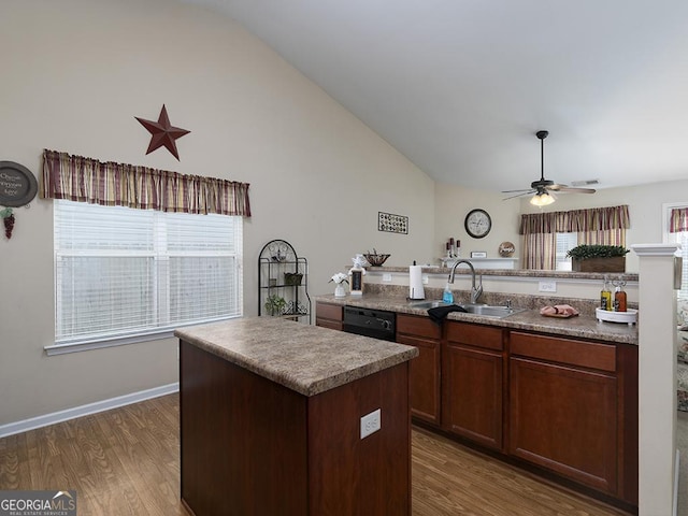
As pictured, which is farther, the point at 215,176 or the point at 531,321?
the point at 215,176

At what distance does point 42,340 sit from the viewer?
2861 millimetres

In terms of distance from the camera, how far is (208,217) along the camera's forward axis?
380cm

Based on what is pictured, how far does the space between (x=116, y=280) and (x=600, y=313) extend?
3696 mm

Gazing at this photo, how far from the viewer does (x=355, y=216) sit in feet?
17.2

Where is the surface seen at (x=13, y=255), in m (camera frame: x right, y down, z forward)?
(-2.47, -0.02, 2.71)

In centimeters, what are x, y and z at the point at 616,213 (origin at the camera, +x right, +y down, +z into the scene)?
(471, -77, 627)

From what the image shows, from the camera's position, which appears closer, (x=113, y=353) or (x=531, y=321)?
(x=531, y=321)

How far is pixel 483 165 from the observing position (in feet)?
18.6

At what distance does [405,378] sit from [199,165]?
10.4 ft

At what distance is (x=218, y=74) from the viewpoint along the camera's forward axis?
3.84 meters

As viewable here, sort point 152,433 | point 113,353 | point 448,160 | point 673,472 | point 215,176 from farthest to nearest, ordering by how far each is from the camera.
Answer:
point 448,160 → point 215,176 → point 113,353 → point 152,433 → point 673,472

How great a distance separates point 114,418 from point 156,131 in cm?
254

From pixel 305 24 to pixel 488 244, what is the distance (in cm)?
501

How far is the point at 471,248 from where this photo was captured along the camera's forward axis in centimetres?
684

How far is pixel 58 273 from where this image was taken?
2.93 metres

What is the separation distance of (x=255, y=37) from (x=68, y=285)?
326cm

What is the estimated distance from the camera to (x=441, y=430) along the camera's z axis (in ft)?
8.50

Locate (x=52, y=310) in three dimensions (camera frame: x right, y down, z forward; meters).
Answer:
(-2.33, 0.42, 2.90)

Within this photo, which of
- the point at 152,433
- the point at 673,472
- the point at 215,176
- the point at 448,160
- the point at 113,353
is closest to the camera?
the point at 673,472

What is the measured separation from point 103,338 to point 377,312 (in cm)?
238

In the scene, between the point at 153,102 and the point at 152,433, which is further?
the point at 153,102

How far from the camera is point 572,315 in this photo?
89.0 inches
